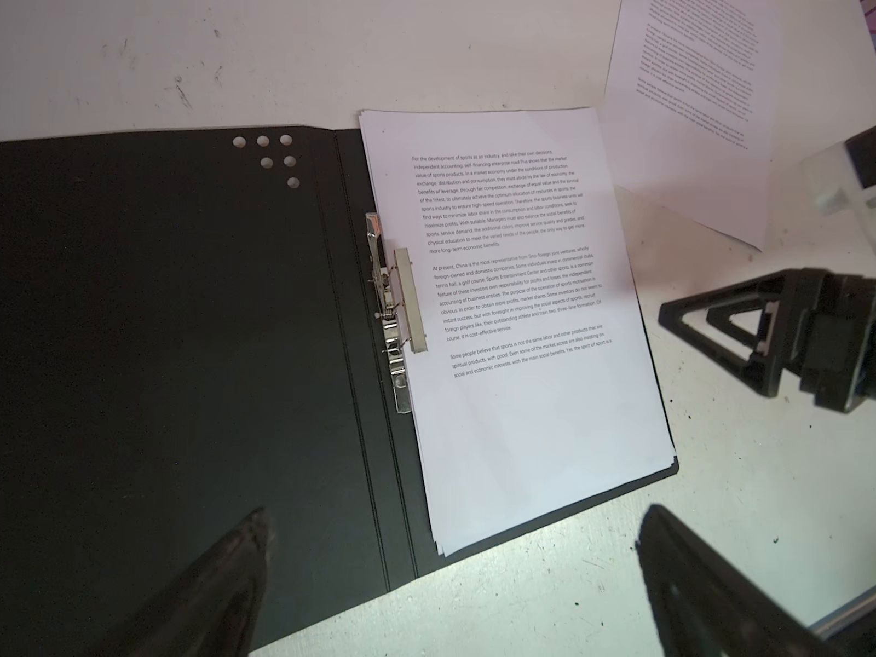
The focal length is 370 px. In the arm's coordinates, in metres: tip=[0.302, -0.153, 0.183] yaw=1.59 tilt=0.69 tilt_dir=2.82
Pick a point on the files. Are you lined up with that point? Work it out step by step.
Files: pixel (517, 272)
Going straight down, the gripper lands at: (384, 447)
Error right in the picture ~ 0.103 m
Error up in the picture ~ 0.125 m
Picture right, in the arm's axes = (cos(yaw), sin(yaw)) = (cos(1.59), sin(1.59)) = (-0.019, 1.000)
Picture up, in the arm's axes = (-sin(yaw), cos(yaw)) = (-1.000, -0.019)
Move = error right * picture right + error up * picture up = 0.103 * (-0.019, 1.000) + 0.125 * (-1.000, -0.019) = (-0.127, 0.101) m
Goal = tip + move = (0.302, -0.153) + (-0.127, 0.101) = (0.175, -0.052) m
Length of the move = sqrt((-0.127)**2 + 0.101**2) = 0.162 m
Lined up (within 0.02 m)? 0.162 >= 0.02, so no
